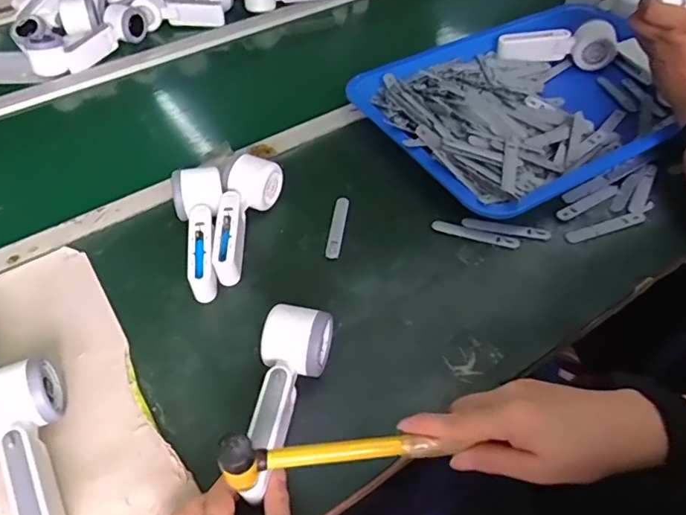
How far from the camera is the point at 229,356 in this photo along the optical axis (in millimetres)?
501

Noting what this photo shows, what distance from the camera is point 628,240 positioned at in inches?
23.41

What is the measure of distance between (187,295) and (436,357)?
263mm

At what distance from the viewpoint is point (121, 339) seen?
511mm

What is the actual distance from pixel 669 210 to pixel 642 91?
0.241 m

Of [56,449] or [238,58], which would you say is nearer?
[56,449]

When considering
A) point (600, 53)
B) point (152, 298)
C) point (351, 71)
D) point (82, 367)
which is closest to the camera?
point (82, 367)

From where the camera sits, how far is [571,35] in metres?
0.801

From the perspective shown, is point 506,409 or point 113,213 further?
point 113,213

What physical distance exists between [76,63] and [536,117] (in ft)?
2.364

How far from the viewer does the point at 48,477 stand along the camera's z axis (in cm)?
41.5

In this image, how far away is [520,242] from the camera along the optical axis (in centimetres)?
59.2

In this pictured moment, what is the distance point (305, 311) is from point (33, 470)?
0.247 m

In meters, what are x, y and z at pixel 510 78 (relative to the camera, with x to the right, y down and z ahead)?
(0.239, -0.256, 0.766)

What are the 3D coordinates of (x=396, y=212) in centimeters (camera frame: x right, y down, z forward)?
(6.4, -5.4, 63.1)

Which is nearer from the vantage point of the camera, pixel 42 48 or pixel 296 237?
pixel 296 237

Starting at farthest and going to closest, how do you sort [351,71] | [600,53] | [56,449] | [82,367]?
[351,71]
[600,53]
[82,367]
[56,449]

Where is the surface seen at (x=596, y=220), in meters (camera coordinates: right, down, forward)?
(0.287, -0.042, 0.613)

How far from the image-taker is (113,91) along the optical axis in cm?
94.8

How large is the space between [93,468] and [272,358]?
173mm

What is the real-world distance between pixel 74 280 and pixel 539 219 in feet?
1.714

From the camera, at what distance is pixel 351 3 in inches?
43.52

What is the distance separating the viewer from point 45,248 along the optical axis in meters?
0.586
